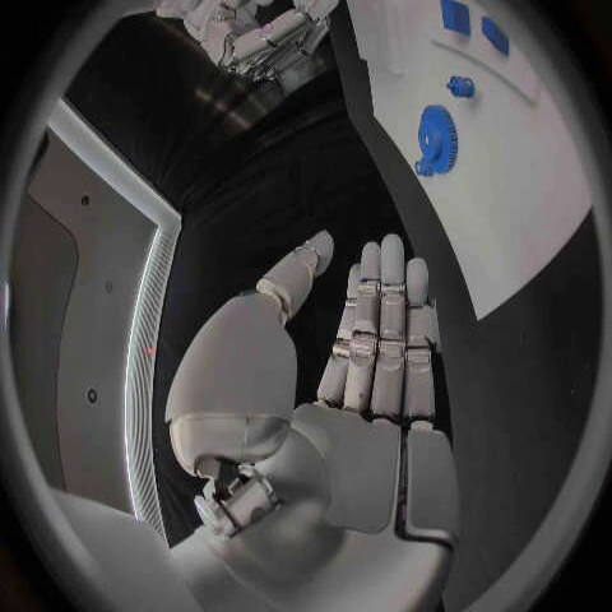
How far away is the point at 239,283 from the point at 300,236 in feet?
1.290

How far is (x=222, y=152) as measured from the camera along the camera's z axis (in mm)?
1038

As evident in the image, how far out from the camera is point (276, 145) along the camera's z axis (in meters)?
1.068

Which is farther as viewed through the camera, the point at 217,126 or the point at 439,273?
the point at 217,126

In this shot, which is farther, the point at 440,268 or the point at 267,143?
the point at 267,143

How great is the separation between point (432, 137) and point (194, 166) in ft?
5.306

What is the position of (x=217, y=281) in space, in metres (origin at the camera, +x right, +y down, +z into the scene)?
(-0.568, -0.131, 0.995)

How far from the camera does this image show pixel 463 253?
0.146 meters

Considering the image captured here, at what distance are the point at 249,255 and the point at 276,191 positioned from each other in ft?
1.151

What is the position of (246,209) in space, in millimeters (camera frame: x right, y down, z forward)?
(-403, -506, 1025)

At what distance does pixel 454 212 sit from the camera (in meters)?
0.141

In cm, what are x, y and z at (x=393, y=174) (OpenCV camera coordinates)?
(18.0, -22.9, 30.7)

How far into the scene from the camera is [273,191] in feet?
3.152

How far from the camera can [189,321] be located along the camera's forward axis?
1051 millimetres

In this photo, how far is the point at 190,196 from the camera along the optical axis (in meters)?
1.301

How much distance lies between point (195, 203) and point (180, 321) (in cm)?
94.8

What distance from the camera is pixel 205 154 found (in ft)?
3.325

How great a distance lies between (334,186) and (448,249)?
0.745 m

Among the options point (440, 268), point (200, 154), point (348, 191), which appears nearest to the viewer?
point (440, 268)

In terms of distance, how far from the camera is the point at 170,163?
95.8 centimetres

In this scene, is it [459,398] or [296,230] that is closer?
[459,398]

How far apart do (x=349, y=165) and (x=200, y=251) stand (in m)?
1.122

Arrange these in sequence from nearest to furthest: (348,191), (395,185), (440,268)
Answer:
(440,268) → (395,185) → (348,191)
